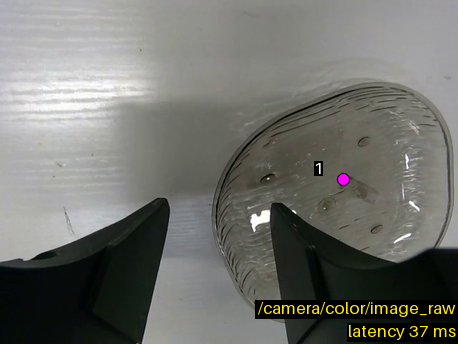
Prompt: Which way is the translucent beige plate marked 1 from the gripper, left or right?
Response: right

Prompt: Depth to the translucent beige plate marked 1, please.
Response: around 17.4 centimetres

